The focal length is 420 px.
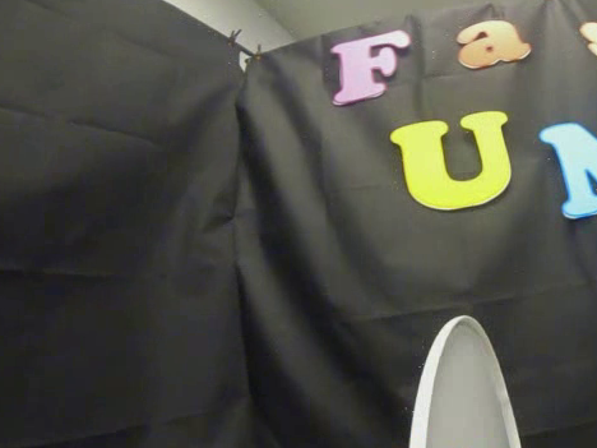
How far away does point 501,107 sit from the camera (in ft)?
3.362

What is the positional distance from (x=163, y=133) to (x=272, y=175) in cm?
33.6

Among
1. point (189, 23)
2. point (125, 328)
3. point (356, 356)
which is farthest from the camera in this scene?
point (189, 23)

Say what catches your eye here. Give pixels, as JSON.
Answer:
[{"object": "white toilet lid", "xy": [464, 398]}]

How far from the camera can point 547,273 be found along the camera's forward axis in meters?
0.856

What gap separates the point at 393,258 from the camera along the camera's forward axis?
1014 millimetres

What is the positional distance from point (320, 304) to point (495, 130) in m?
0.699

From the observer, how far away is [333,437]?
0.962m

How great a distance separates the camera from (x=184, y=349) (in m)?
0.920

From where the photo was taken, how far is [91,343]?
0.733 m

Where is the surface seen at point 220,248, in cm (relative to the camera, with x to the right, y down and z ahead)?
(-21.5, 6.8, 112.6)

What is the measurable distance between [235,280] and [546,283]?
810 mm

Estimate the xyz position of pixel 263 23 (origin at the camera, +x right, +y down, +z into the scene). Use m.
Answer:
(-0.301, -1.282, 2.131)

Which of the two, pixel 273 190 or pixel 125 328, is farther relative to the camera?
pixel 273 190

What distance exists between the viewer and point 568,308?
0.811 metres

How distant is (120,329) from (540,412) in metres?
0.984

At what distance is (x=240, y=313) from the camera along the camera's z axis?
3.652 feet

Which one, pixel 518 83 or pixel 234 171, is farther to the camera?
pixel 234 171
